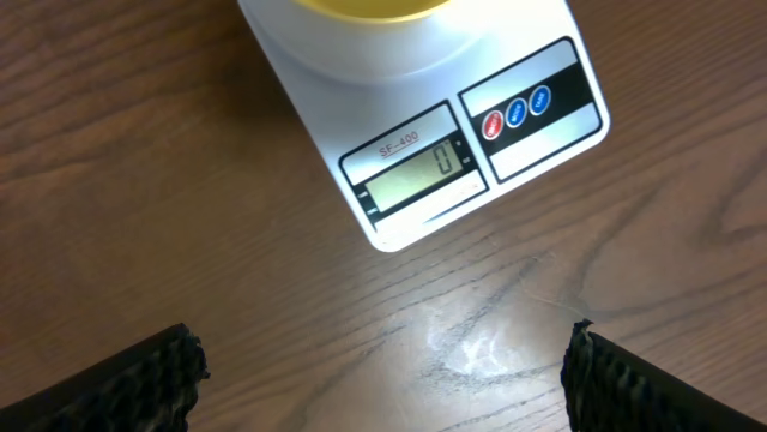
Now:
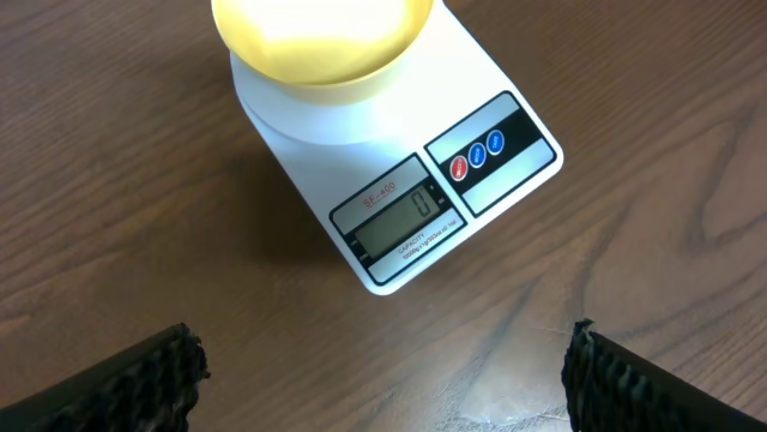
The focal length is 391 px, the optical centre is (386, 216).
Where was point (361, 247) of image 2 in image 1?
[370, 201]
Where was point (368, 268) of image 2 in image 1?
[375, 223]
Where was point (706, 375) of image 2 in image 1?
[674, 355]
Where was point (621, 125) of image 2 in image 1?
[679, 95]
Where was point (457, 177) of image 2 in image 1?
[488, 135]
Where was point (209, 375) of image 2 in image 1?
[197, 306]
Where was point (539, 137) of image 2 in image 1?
[590, 101]
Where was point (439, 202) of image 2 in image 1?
[463, 161]
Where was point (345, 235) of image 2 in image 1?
[355, 186]
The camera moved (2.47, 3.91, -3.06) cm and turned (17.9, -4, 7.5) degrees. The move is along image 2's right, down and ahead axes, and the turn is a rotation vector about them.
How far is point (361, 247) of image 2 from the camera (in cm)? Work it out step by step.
In image 1: (370, 201)
Lens distortion: small
With the camera's turn undone = (370, 201) rotated by (-17.9, 4, -7.5) degrees = (404, 326)
Parallax in y = 326 - 247 = 79 px
Pixels from centre = 326 - 216 = 110 px
Depth = (focal length * move down - pixels from centre * move ahead) / parallax = (391 * 3.91 - 110 * (-3.06)) / 79 = (1528.81 - (-336.6)) / 79 = 1865.41 / 79 = 23.6 cm
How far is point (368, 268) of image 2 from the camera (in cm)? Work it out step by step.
In image 1: (375, 223)
Lens distortion: small
With the camera's turn undone = (375, 223) rotated by (-17.9, 4, -7.5) degrees = (412, 349)
Parallax in y = 349 - 268 = 81 px
Pixels from centre = 349 - 216 = 133 px
Depth = (focal length * move down - pixels from centre * move ahead) / parallax = (391 * 3.91 - 133 * (-3.06)) / 81 = (1528.81 - (-406.98)) / 81 = 1935.79 / 81 = 23.9 cm
